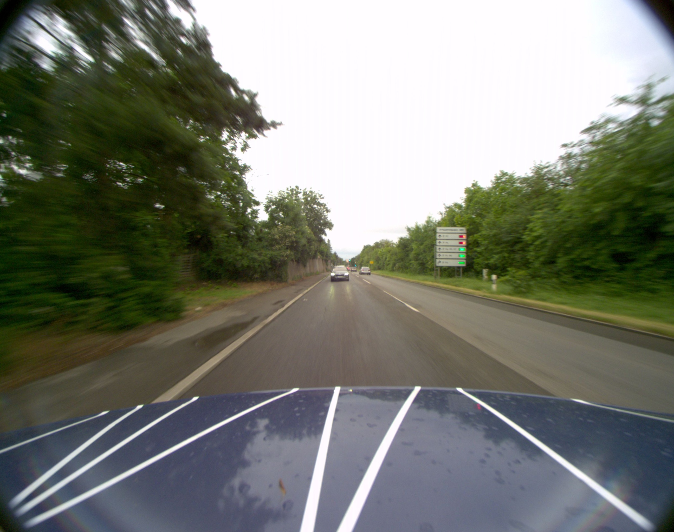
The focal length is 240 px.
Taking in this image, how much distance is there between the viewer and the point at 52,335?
12.2 feet

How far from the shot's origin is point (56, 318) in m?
3.91

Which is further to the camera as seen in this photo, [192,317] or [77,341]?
[192,317]

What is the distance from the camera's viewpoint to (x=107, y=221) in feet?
16.8

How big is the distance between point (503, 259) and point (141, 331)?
1854 cm

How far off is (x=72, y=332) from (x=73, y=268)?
1.35m

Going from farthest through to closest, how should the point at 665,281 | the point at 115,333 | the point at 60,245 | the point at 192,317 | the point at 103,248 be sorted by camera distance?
the point at 665,281, the point at 192,317, the point at 103,248, the point at 115,333, the point at 60,245

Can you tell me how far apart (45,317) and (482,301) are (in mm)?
13635

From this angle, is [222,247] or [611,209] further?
[222,247]

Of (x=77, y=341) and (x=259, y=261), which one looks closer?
(x=77, y=341)

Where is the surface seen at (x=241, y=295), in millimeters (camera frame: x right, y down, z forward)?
(-4477, 1251, 10970)

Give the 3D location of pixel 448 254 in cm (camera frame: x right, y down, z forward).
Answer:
(940, -118, 2019)

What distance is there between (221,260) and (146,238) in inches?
189

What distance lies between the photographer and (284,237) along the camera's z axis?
1682cm

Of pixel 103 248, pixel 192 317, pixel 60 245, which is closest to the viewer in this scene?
pixel 60 245

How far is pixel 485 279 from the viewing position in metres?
18.2

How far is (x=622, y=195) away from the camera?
1052 centimetres

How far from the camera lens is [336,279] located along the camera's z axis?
22216 millimetres

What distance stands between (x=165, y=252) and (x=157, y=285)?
20.8 feet

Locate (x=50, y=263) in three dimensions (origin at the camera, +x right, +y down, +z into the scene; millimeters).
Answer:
(-4337, -80, 3570)

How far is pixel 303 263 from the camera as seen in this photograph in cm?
2621

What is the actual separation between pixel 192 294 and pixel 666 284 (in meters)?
19.1

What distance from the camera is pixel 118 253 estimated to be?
5750 millimetres
